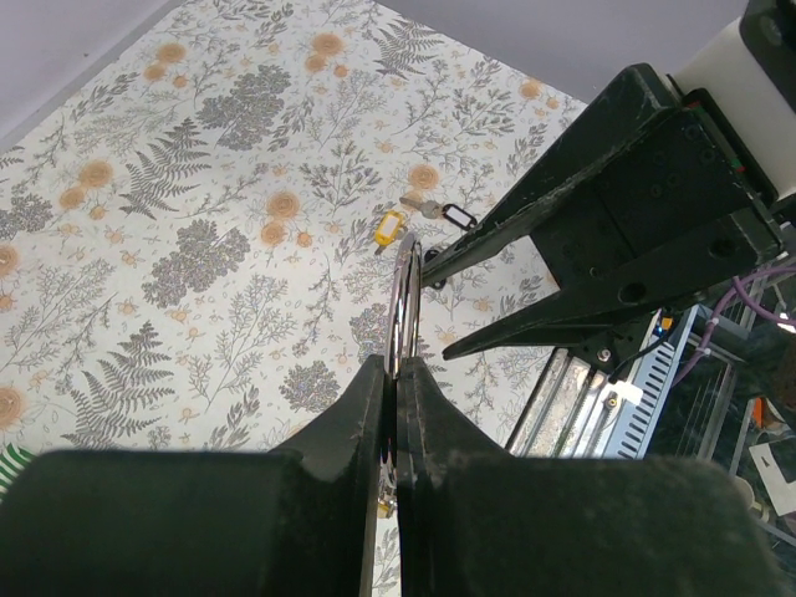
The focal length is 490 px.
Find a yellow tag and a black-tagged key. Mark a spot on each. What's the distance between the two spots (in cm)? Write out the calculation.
Yellow tag: at (391, 224), depth ≈ 59.2 cm
Black-tagged key: at (454, 214), depth ≈ 60.6 cm
Offset in the image plane ≈ 8.0 cm
Depth offset = 60.6 - 59.2 = 1.4 cm
Total distance = √(offset in the image plane² + depth offset²) = √(8.0² + 1.4²) = 8.1 cm
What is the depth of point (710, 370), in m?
1.095
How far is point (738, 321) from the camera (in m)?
1.065
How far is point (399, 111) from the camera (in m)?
0.665
